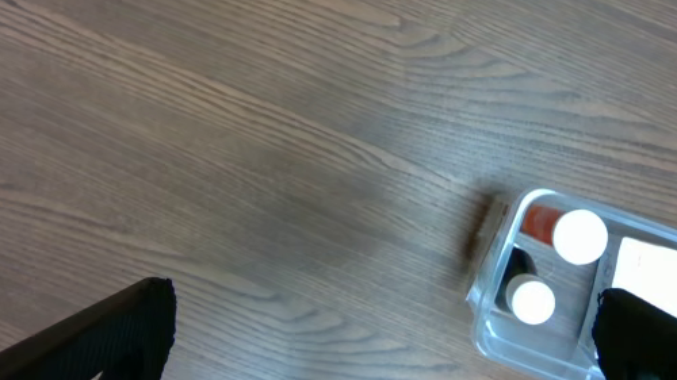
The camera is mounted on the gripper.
What width must the gripper clear to close on the white cap near (x=578, y=229), in cm? A rough figure will do. Tell me briefly.
Measured across, the white cap near (x=578, y=229) comes to 3 centimeters.
